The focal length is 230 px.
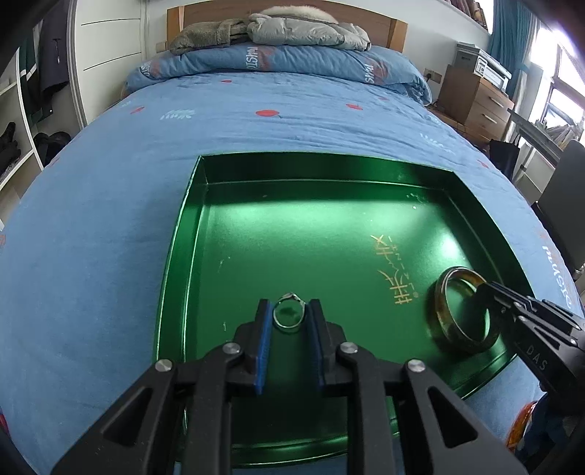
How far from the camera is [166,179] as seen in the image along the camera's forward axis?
208mm

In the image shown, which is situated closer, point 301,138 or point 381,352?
point 381,352

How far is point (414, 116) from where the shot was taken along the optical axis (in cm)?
54.6

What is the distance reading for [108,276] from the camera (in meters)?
0.132

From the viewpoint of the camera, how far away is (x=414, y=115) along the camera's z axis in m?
0.553

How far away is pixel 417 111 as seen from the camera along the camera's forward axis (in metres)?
0.623

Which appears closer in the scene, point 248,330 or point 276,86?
point 248,330

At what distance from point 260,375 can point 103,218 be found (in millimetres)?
218

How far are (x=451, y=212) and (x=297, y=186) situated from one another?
18.8 centimetres

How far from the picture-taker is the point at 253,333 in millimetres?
88

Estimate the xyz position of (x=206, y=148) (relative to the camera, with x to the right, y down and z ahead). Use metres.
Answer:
(-0.105, -0.123, 0.252)

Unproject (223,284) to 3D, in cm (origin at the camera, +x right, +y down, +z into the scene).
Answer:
(-4.3, 2.5, 14.0)

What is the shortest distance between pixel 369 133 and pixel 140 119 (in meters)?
0.469

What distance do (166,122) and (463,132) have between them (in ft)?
5.546

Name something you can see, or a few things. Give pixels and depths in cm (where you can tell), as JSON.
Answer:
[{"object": "green tray", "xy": [329, 171], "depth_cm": 21.1}, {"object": "ring", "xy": [288, 315]}]

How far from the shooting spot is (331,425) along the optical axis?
89 millimetres

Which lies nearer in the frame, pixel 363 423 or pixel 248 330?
pixel 363 423

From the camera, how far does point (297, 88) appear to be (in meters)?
0.528
